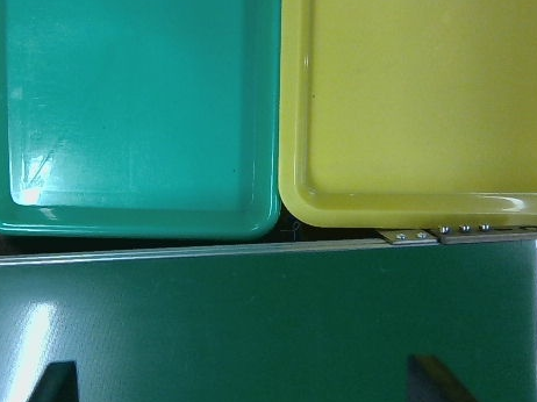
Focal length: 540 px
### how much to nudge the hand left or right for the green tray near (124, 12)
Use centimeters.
7.4 left

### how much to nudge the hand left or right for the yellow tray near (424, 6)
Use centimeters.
16.8 right

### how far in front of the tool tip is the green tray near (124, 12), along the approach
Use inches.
12.0

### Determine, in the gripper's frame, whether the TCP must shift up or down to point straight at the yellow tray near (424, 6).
up

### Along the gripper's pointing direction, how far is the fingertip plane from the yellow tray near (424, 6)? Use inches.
11.5

